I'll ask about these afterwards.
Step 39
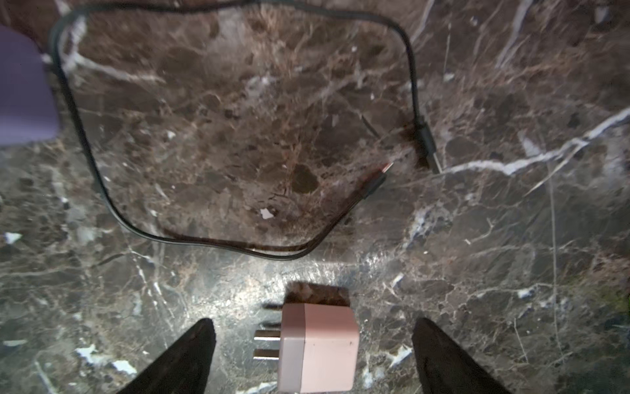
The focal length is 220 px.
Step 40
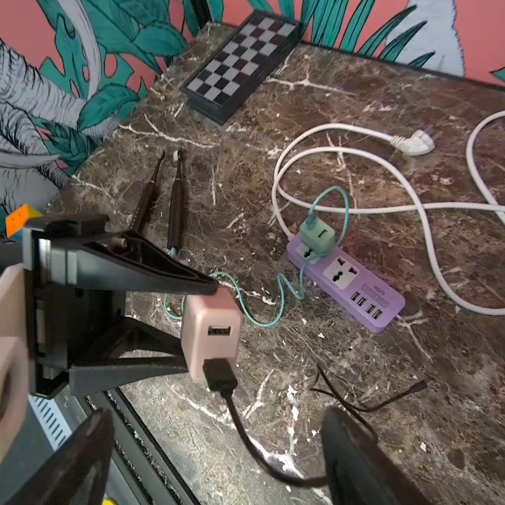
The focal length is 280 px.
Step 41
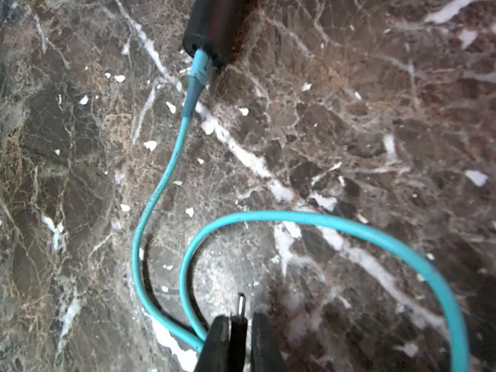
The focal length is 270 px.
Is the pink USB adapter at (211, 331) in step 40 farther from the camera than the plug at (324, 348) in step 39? Yes.
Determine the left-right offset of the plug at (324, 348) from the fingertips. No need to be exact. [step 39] 6 millimetres right.
